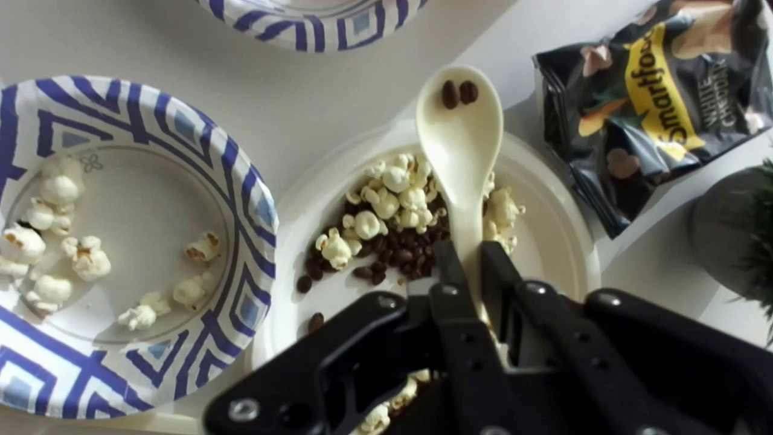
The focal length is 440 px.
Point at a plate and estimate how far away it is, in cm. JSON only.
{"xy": [173, 182], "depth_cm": 22.7}
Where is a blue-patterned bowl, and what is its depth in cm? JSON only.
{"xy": [315, 26], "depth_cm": 20.6}
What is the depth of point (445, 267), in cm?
14.6
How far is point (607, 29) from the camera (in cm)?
28.4
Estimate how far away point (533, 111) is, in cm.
27.7
